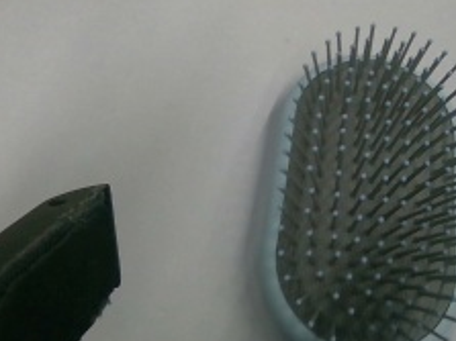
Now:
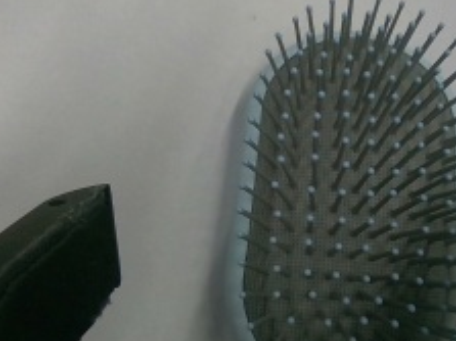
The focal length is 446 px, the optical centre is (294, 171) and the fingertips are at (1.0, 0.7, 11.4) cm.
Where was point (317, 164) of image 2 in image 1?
[342, 155]
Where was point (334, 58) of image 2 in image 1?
[357, 74]
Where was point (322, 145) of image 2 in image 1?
[346, 141]
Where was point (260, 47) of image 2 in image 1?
[296, 63]
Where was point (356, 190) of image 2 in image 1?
[373, 196]
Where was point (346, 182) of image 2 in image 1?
[365, 187]
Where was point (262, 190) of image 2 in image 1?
[294, 195]
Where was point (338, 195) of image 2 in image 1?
[358, 200]
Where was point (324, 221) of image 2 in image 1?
[343, 222]
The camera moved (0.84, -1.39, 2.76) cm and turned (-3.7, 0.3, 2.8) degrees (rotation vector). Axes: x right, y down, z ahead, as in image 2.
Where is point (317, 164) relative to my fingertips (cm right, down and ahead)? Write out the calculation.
Same point in image 1: (342, 155)
Lens distortion: small
With the camera's turn undone = (342, 155) rotated by (3.7, -0.3, -2.8) degrees = (338, 124)
Disparity in y = 124 - 164 = -40 px
Pixels from centre = 124 - 171 = -47 px
Depth = (focal length · move down - pixels from centre · move ahead) / disparity = (446 · (-1.39) - (-47) · 2.76) / (-40) = (-619.94 - (-129.72)) / (-40) = -490.22 / (-40) = 12.3 cm
Right of the camera = (x - centre x) · depth / focal length = (317 - 294) · 12.3 / 446 = 0.6 cm
Down from the camera = (y - centre y) · depth / focal length = (164 - 171) · 12.3 / 446 = -0.2 cm
From the fingertips = (right, down, depth) - fingertips = (0.6, -0.2, 12.3) - (1.0, 0.7, 11.4) = (-0.4, -0.9, 0.9) cm
Is that point where the fingertips would close? maybe
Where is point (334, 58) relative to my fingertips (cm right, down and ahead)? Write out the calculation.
Same point in image 1: (357, 74)
Lens distortion: small
With the camera's turn undone = (357, 74) rotated by (3.7, -0.3, -2.8) degrees = (350, 40)
Disparity in y = 40 - 58 = -18 px
Pixels from centre = 40 - 171 = -131 px
Depth = (focal length · move down - pixels from centre · move ahead) / disparity = (446 · (-1.39) - (-131) · 2.76) / (-18) = (-619.94 - (-361.56)) / (-18) = -258.38 / (-18) = 14.4 cm
Right of the camera = (x - centre x) · depth / focal length = (334 - 294) · 14.4 / 446 = 1.3 cm
Down from the camera = (y - centre y) · depth / focal length = (58 - 171) · 14.4 / 446 = -3.6 cm
From the fingertips = (right, down, depth) - fingertips = (1.3, -3.6, 14.4) - (1.0, 0.7, 11.4) = (0.3, -4.3, 3.0) cm
Is that point where the fingertips would close? no
